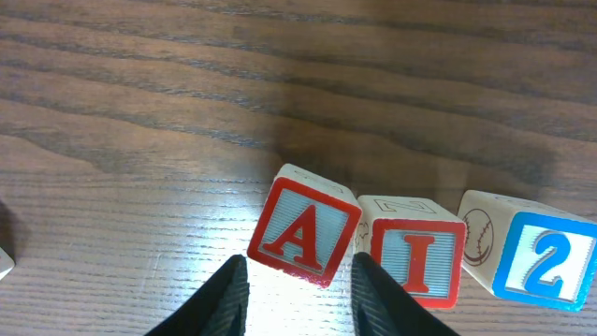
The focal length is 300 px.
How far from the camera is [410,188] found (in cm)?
12.5

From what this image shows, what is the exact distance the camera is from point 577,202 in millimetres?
123

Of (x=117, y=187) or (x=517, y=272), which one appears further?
(x=117, y=187)

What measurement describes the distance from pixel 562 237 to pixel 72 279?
0.627 ft

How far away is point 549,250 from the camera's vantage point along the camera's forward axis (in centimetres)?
9.6

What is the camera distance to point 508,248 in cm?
9.5

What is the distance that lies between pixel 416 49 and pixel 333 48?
3.2cm

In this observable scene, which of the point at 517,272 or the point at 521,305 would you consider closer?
the point at 517,272

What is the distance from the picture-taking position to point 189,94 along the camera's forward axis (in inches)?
4.83

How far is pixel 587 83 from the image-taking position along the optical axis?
0.385ft

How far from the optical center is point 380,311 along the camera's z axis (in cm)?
6.3

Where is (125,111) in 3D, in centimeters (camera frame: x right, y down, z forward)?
(-7.2, -2.3, 12.4)

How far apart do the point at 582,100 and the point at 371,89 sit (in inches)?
3.22

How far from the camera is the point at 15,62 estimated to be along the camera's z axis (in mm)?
123

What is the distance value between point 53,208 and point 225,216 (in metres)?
0.076

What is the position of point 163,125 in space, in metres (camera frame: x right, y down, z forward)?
(-0.056, -0.017, 0.125)

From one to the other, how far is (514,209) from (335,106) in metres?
0.070

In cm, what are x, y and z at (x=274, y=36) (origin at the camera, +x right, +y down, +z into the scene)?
(-0.9, -5.1, 11.8)

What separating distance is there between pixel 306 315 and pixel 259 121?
87mm

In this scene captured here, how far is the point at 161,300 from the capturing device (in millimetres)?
135
